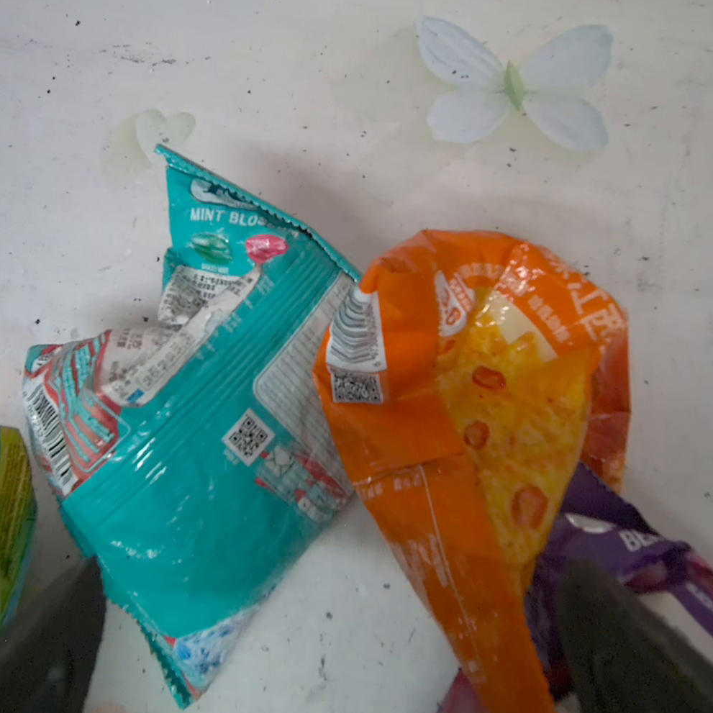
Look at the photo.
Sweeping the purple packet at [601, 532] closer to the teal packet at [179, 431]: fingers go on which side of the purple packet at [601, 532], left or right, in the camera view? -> right
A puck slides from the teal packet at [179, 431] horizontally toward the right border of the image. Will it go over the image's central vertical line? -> yes
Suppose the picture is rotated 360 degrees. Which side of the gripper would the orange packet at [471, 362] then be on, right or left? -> right
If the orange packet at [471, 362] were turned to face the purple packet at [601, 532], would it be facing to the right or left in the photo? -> right
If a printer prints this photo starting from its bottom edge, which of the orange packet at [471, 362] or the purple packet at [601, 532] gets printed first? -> the purple packet
